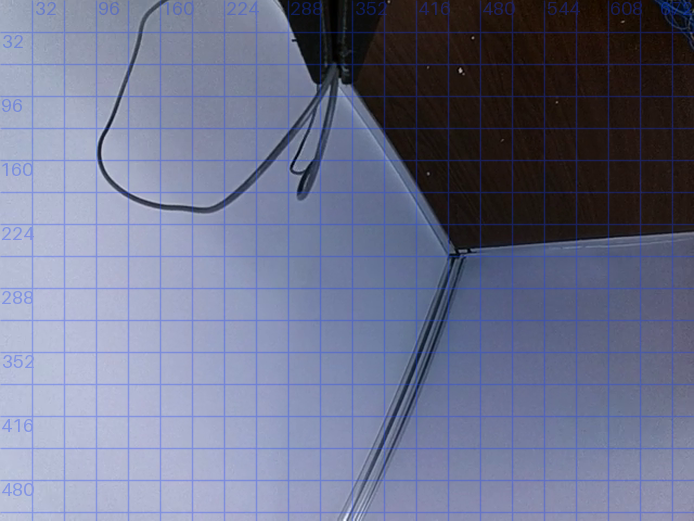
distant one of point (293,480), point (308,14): point (293,480)
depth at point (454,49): 43 centimeters
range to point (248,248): 45 centimeters
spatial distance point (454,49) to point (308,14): 47 centimeters
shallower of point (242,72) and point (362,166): point (242,72)
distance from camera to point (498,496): 43 centimeters
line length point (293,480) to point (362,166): 51 centimeters
